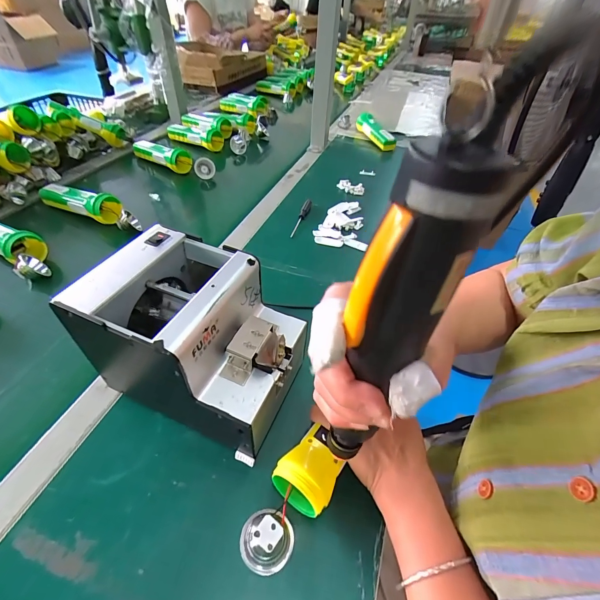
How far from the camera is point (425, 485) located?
0.847 feet

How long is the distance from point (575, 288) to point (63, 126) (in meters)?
0.949

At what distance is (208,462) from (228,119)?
829 mm

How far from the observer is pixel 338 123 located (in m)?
0.928

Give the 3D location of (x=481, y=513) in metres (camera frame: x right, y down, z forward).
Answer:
(0.126, 0.148, 0.222)

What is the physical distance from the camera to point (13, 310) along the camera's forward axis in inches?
18.62

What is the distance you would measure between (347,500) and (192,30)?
1.720 m

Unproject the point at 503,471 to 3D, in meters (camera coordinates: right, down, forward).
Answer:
(0.140, 0.118, 0.221)

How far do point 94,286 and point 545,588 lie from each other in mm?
357

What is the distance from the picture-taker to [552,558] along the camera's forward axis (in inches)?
6.99

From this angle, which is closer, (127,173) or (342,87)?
(127,173)

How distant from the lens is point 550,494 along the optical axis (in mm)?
190

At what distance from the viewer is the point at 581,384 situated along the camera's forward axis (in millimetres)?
198

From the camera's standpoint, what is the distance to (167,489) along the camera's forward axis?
29.3 centimetres

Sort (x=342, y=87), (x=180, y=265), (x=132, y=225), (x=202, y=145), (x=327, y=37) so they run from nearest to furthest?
(x=180, y=265) → (x=132, y=225) → (x=327, y=37) → (x=202, y=145) → (x=342, y=87)

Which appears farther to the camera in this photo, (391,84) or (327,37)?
(391,84)

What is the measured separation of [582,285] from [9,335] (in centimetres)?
64.1

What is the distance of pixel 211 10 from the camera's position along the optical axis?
127.4cm

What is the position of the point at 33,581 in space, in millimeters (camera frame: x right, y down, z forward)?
(-202, 214, 243)

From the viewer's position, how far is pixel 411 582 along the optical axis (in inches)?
8.80

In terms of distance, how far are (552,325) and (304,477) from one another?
22.2 cm

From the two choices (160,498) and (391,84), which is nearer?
(160,498)

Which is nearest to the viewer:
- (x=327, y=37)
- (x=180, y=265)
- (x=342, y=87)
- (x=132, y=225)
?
(x=180, y=265)
